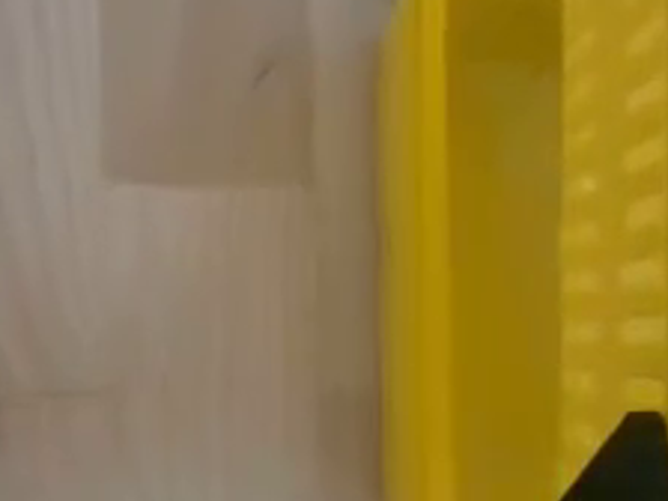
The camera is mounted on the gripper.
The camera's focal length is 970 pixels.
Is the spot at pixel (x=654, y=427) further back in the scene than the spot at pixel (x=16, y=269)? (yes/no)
no
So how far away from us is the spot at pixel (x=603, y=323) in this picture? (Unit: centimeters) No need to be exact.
12 centimetres
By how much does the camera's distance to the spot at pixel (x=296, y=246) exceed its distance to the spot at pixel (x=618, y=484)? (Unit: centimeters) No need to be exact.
16 centimetres
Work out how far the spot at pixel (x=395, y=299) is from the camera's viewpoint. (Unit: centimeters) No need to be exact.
23 centimetres
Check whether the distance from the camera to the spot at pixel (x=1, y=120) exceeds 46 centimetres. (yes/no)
no
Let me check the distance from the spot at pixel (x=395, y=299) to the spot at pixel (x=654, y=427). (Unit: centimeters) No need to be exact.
14 centimetres
